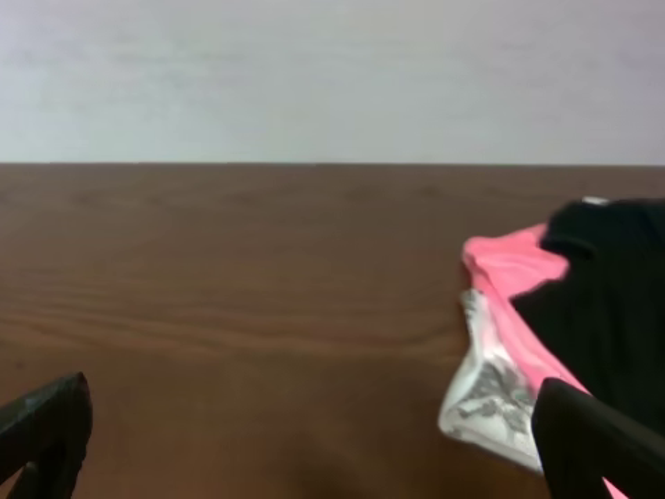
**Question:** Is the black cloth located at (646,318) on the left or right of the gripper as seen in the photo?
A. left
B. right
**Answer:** B

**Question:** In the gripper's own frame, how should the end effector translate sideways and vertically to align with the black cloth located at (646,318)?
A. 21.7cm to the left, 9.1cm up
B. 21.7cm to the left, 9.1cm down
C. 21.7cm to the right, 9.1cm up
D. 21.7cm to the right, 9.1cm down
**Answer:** D

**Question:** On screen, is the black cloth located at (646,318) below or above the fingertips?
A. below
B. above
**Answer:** B

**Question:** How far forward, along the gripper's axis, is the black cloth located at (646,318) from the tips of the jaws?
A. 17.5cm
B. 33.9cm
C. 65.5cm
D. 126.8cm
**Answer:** A

